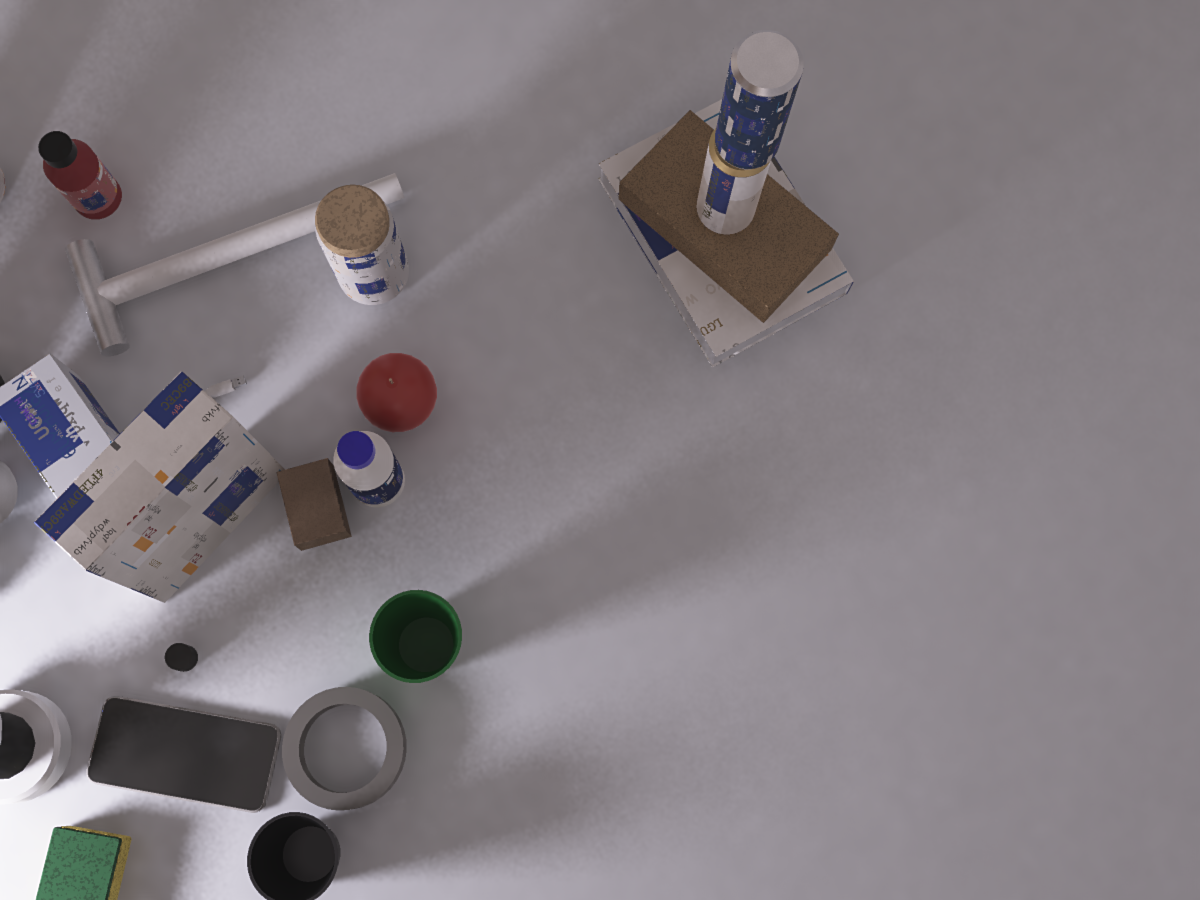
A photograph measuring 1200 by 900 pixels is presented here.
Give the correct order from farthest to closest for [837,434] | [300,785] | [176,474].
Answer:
[837,434] > [300,785] > [176,474]

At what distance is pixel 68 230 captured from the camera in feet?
4.421

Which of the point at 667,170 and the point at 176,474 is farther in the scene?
the point at 667,170

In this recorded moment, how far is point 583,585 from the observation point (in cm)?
127.7

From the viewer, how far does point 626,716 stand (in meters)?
1.251

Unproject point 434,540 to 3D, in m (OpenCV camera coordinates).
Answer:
(-0.151, 0.083, 1.285)

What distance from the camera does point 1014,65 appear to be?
1.399 meters

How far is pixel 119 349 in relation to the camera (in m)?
1.311

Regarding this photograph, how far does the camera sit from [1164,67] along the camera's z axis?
1400 mm

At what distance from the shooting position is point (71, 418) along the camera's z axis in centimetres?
122.8

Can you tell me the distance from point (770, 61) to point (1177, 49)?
60.9 cm

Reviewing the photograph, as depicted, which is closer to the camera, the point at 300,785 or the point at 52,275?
the point at 300,785

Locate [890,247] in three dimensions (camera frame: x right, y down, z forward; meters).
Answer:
(0.280, -0.195, 1.354)

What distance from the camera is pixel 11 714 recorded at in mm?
1204

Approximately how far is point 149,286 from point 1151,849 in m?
1.037

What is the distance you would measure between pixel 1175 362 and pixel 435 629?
737 millimetres

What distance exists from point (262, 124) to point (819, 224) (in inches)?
21.64
